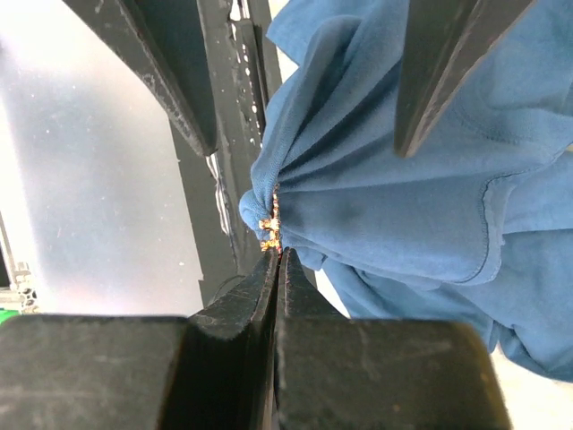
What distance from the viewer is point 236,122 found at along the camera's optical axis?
0.38 metres

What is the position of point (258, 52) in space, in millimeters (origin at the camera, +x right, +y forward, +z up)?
(-36, 357, 164)

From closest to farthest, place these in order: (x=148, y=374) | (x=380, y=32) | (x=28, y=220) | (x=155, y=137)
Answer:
1. (x=148, y=374)
2. (x=380, y=32)
3. (x=155, y=137)
4. (x=28, y=220)

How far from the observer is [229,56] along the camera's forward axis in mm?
366

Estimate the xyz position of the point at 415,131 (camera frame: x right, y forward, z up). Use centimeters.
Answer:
(3.9, 11.1, 2.6)

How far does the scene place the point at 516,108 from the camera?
0.728 ft

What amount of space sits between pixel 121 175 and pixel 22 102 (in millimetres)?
230

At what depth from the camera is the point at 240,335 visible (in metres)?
0.05

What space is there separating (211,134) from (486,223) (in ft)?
0.46

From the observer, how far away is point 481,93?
0.718 feet

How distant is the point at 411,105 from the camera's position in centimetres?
10.9

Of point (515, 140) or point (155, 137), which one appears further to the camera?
point (155, 137)

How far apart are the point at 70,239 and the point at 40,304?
6.54 inches

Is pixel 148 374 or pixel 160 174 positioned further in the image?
pixel 160 174

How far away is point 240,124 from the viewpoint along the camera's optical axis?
0.38m

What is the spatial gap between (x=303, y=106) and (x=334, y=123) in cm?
1.5

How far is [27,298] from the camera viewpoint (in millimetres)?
608

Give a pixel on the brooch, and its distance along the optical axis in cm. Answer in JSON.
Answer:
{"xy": [269, 224], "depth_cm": 13.3}

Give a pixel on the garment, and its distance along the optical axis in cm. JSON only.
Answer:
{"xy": [403, 206], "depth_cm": 17.6}
